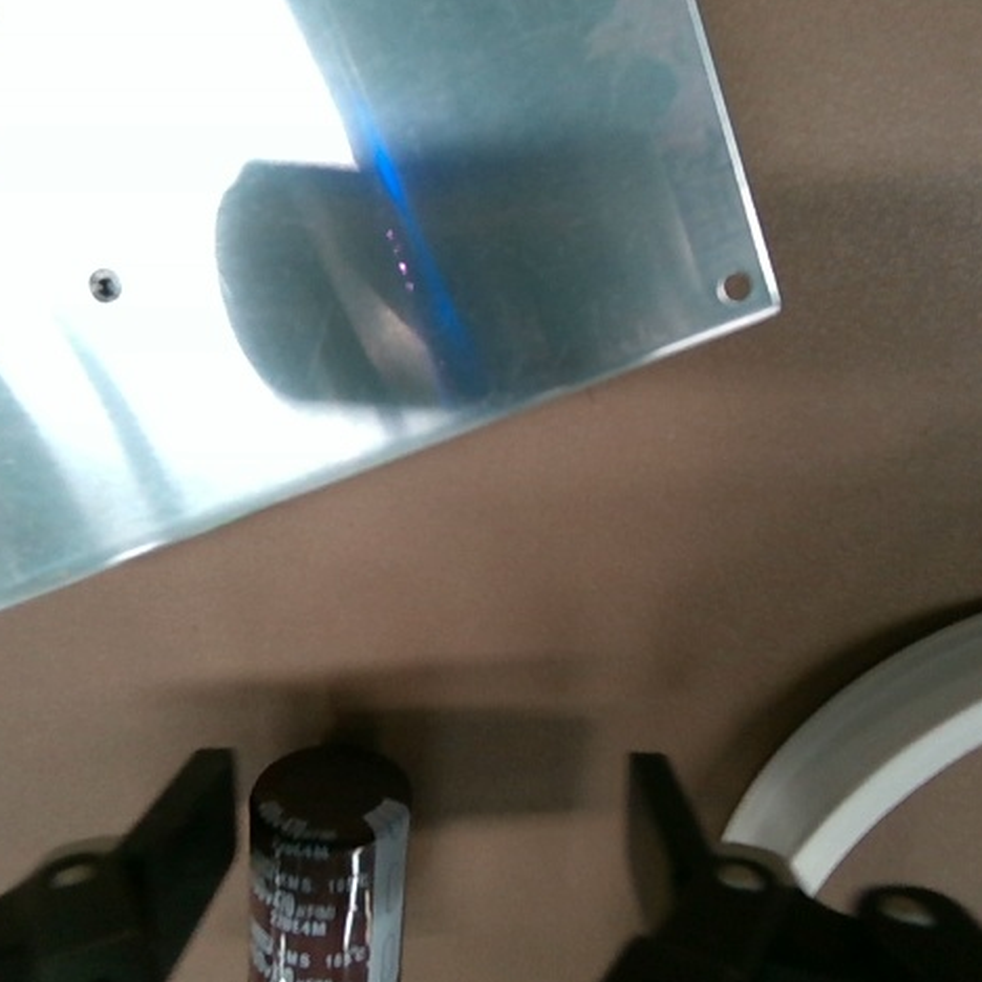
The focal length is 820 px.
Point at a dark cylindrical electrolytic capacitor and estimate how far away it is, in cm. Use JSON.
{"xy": [332, 802], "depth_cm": 14.7}
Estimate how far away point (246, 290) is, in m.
0.103
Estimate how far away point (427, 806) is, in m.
0.168
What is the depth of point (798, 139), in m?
0.132
